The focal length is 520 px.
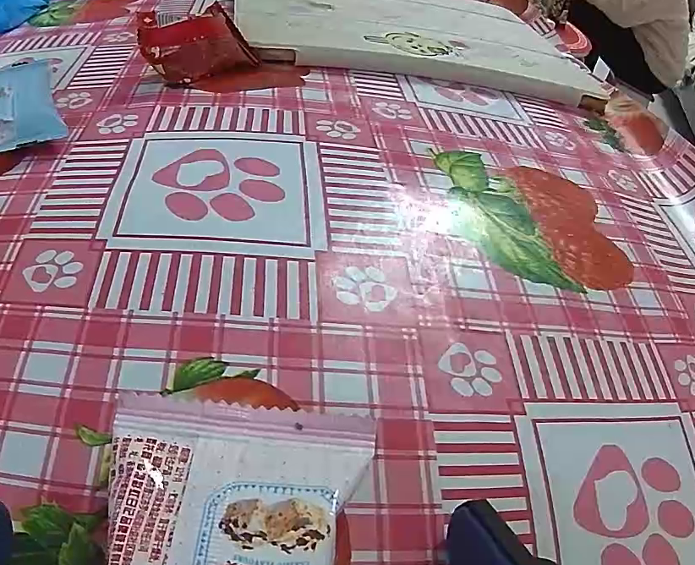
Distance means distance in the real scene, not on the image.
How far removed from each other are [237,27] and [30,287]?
0.685 feet

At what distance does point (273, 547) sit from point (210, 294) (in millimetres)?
82

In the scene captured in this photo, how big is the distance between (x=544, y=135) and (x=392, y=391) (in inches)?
7.63

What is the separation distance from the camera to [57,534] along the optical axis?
92 mm

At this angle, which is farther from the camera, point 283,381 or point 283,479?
point 283,381

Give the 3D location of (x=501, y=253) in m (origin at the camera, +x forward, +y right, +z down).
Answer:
(0.184, 0.056, -0.011)

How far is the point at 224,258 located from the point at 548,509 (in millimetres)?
118

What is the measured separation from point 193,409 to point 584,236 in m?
0.172

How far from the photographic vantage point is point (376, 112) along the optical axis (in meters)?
0.243

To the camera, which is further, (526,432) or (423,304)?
(423,304)

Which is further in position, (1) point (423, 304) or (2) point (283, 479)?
(1) point (423, 304)

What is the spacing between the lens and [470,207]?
19.9 cm

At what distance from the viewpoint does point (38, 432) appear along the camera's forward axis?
10.7cm

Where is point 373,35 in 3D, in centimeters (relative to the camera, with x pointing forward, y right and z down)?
(29.5, 2.2, -15.1)

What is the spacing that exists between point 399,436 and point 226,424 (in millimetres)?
45

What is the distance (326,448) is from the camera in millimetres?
105

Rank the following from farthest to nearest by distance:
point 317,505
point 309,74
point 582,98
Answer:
point 582,98
point 309,74
point 317,505

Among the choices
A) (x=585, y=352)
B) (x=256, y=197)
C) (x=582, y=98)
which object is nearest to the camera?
(x=585, y=352)

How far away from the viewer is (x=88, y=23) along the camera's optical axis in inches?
11.90

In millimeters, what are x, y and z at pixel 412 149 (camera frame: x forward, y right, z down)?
(222, 30, -58)

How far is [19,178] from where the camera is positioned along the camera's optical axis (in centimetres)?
17.2

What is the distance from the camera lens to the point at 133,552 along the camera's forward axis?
0.080 m

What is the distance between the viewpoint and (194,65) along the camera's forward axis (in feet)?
0.773
